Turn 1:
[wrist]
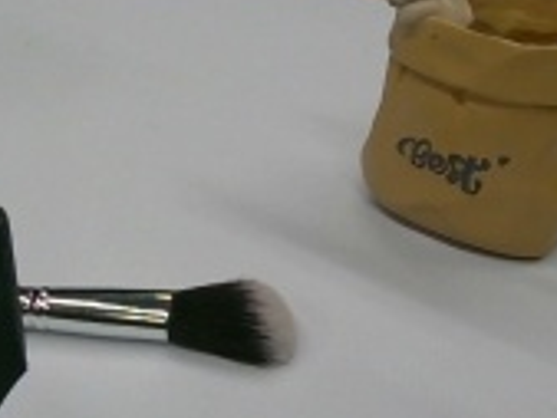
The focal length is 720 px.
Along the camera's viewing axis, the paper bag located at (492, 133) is 0.218 meters out.
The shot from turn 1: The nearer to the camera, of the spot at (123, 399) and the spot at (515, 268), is the spot at (123, 399).
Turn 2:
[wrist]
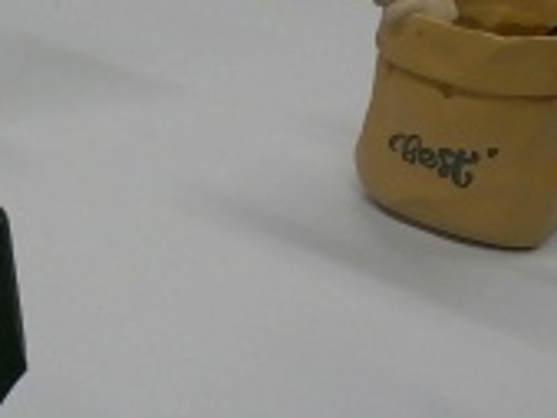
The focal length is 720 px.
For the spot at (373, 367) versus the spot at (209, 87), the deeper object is the spot at (209, 87).
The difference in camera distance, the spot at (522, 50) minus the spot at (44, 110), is -0.159 meters.
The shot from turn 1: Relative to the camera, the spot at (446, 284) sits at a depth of 0.232 meters.
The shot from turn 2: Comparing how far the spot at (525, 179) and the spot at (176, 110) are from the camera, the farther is the spot at (176, 110).
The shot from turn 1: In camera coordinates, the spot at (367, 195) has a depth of 0.278 meters.
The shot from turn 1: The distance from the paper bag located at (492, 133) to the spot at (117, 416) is 0.136 meters.
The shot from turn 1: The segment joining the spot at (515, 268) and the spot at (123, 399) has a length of 0.133 meters.
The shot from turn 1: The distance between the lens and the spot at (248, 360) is 0.200 meters.
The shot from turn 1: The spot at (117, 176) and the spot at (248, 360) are 0.122 meters apart.
